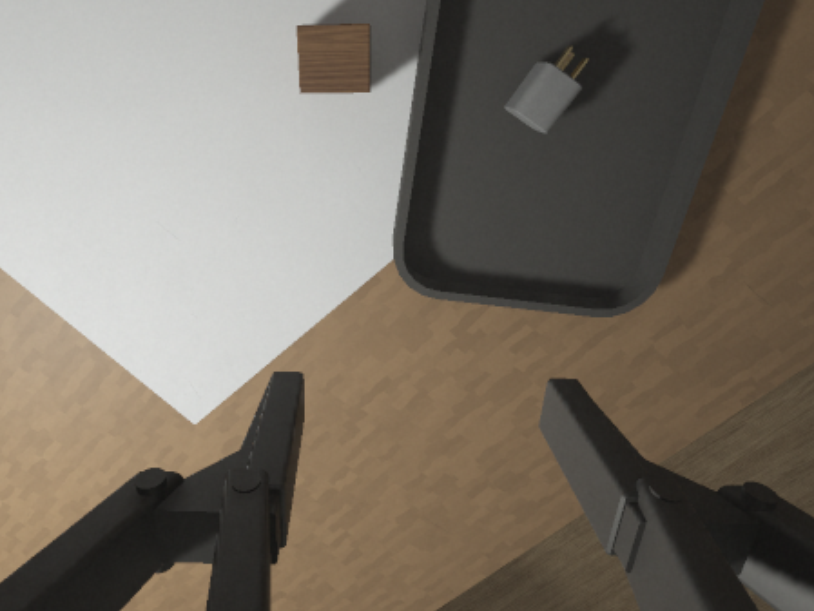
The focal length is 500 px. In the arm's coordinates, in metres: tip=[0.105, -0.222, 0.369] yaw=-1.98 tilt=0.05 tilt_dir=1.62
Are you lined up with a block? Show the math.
Block: at (334, 58)
Spot straight below the gripper: (390, 172)
Error right in the picture ~ -0.039 m
Error up in the picture ~ 0.076 m
Picture right, in the arm's axes = (cos(yaw), sin(yaw)) = (cos(-1.98), sin(-1.98)) = (-0.398, -0.917)
Picture up, in the arm's axes = (-sin(yaw), cos(yaw)) = (0.917, -0.398)
Move = error right * picture right + error up * picture up = -0.039 * (-0.398, -0.917) + 0.076 * (0.917, -0.398) = (0.085, 0.006) m
Target = tip + move = (0.105, -0.222) + (0.085, 0.006) = (0.190, -0.216) m
Length of the move = sqrt(0.085**2 + 0.006**2) = 0.085 m
Lined up (within 0.02 m)? 0.085 >= 0.02, so no
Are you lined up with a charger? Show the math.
Charger: at (546, 93)
Spot straight below the gripper: (390, 172)
Error right in the picture ~ 0.092 m
Error up in the picture ~ 0.059 m
Picture right, in the arm's axes = (cos(yaw), sin(yaw)) = (cos(-1.98), sin(-1.98)) = (-0.398, -0.917)
Picture up, in the arm's axes = (-sin(yaw), cos(yaw)) = (0.917, -0.398)
Move = error right * picture right + error up * picture up = 0.092 * (-0.398, -0.917) + 0.059 * (0.917, -0.398) = (0.017, -0.108) m
Target = tip + move = (0.105, -0.222) + (0.017, -0.108) = (0.122, -0.330) m
Length of the move = sqrt(0.017**2 + (-0.108)**2) = 0.109 m
Lined up (within 0.02 m)? 0.109 >= 0.02, so no
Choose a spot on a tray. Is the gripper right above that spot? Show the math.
Tray: at (649, 80)
Spot straight below the gripper: (390, 172)
Error right in the picture ~ 0.168 m
Error up in the picture ~ 0.068 m
Picture right, in the arm's axes = (cos(yaw), sin(yaw)) = (cos(-1.98), sin(-1.98)) = (-0.398, -0.917)
Picture up, in the arm's axes = (-sin(yaw), cos(yaw)) = (0.917, -0.398)
Move = error right * picture right + error up * picture up = 0.168 * (-0.398, -0.917) + 0.068 * (0.917, -0.398) = (-0.005, -0.181) m
Target = tip + move = (0.105, -0.222) + (-0.005, -0.181) = (0.100, -0.403) m
Length of the move = sqrt((-0.005)**2 + (-0.181)**2) = 0.181 m
Lined up (within 0.02 m)? 0.181 >= 0.02, so no
